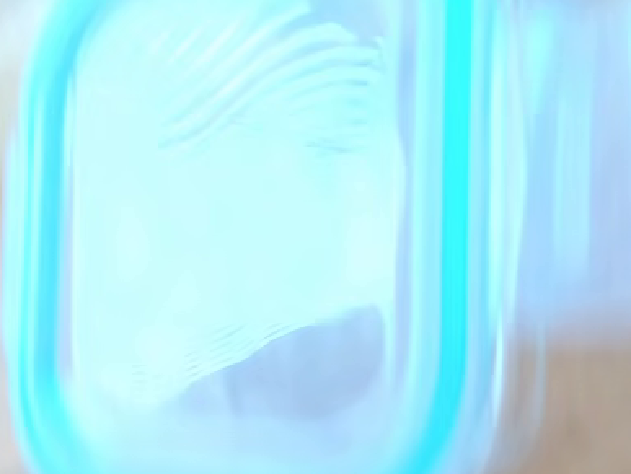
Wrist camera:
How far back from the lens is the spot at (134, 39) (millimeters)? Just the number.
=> 322
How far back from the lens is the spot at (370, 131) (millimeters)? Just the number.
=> 258
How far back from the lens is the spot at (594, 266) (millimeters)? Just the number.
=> 215
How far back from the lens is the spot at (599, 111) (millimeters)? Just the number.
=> 221
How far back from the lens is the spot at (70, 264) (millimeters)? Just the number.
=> 327
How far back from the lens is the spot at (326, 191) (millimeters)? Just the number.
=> 264
